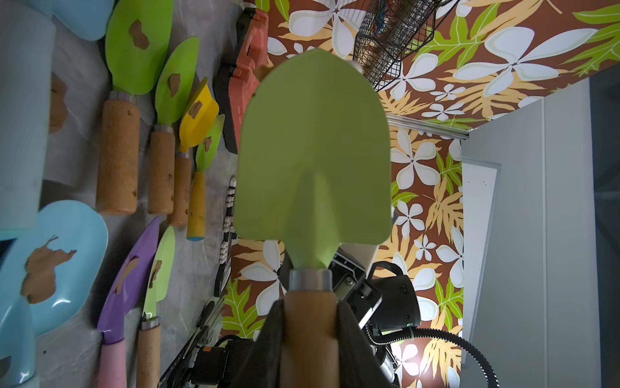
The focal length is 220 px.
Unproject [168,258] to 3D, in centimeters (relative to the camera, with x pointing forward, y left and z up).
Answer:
(30.0, 19.3, -8.6)

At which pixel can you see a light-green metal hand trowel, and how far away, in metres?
[313,151], 0.104 metres

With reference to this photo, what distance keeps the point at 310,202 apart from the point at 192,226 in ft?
0.955

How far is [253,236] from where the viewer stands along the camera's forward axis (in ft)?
0.316

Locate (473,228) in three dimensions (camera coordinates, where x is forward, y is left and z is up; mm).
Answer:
(1087, -829, -171)

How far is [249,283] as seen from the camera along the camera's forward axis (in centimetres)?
78.6

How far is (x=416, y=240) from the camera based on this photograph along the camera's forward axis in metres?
0.886

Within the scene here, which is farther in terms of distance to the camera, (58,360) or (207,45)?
(207,45)

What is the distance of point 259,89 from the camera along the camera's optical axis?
109 mm

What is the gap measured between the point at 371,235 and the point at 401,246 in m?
0.869

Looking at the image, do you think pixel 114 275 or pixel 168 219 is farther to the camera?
pixel 168 219

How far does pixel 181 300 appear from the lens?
38.3 cm

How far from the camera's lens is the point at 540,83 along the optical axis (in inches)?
25.59

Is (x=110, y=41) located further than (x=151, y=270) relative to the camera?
No

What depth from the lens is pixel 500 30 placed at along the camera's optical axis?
0.513m

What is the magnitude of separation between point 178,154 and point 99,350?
0.659ft

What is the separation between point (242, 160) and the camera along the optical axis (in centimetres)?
10.2

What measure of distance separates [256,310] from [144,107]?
735mm
